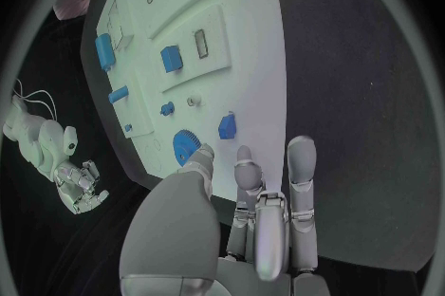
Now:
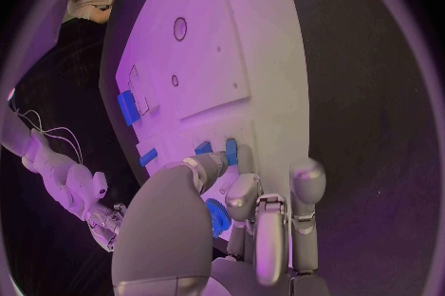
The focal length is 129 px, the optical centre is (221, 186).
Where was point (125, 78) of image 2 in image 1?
[105, 21]
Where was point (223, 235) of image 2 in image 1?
hidden
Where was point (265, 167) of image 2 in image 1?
[236, 57]
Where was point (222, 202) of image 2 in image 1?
[192, 129]
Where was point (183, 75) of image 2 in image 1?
out of view
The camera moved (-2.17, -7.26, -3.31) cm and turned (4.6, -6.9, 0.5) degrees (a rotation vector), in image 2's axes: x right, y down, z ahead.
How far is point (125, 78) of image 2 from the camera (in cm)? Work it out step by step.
In image 1: (105, 21)
Lens distortion: too large to triangulate
Estimated depth ≈ 19.2 cm
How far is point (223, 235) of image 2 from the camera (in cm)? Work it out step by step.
In image 1: hidden, so can't triangulate
Estimated depth ≈ 28.7 cm
